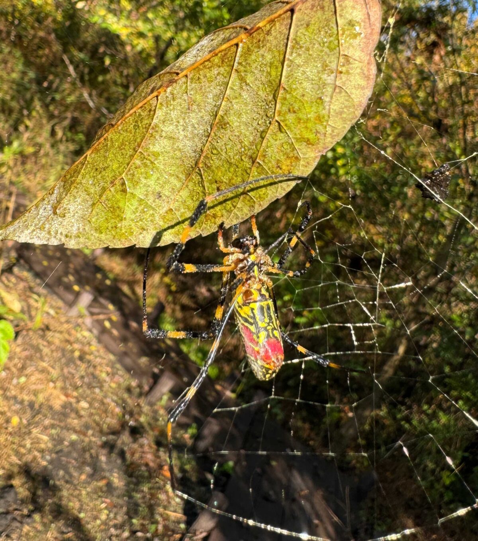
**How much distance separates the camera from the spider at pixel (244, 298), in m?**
~0.093 m.

